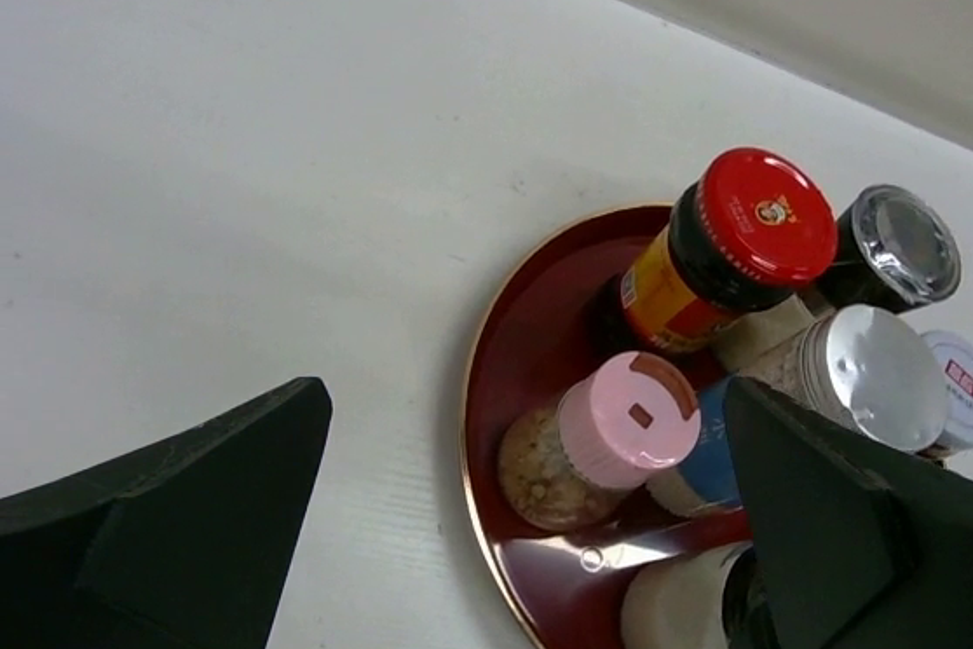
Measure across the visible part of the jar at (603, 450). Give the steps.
True size ≈ 4.6 cm
Opposite edges: (565, 392), (629, 490)
Size in pixels = √((629 - 565)² + (490 - 392)²) = 117 px
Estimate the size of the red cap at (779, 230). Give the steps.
True size ≈ 6.4 cm
Opposite edges: (712, 163), (820, 271)
Size in pixels = √((820 - 712)² + (271 - 163)²) = 153 px
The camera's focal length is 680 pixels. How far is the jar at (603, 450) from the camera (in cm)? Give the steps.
Distance = focal length · true size / size in pixels = 680 · 4.6 / 117 = 26.7 cm
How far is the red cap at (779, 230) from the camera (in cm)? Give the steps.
Distance = focal length · true size / size in pixels = 680 · 6.4 / 153 = 28.4 cm
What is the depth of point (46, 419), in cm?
28.7
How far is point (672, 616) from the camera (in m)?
0.288
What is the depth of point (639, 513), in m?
0.356
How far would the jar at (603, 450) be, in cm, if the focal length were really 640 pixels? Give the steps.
Distance = focal length · true size / size in pixels = 640 · 4.6 / 117 = 25.2 cm
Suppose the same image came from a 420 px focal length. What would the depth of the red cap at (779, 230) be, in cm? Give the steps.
Distance = focal length · true size / size in pixels = 420 · 6.4 / 153 = 17.6 cm
